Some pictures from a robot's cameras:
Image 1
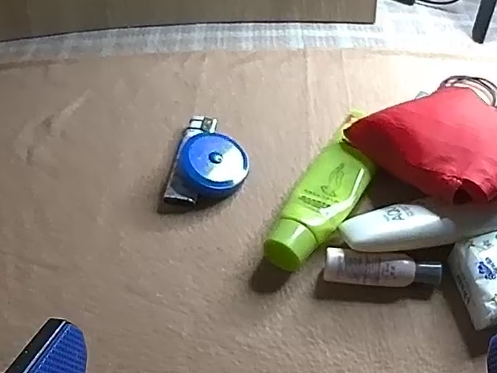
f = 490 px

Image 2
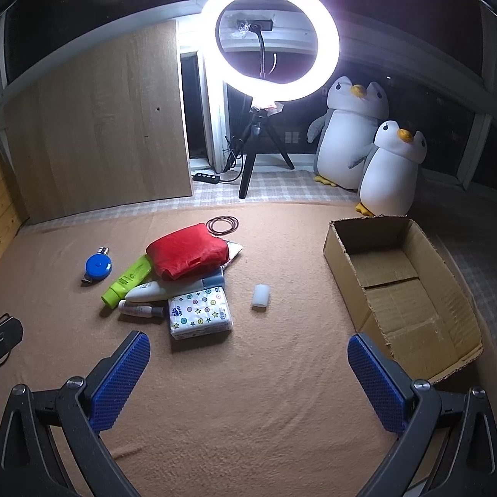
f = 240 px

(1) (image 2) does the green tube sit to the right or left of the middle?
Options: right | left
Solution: left
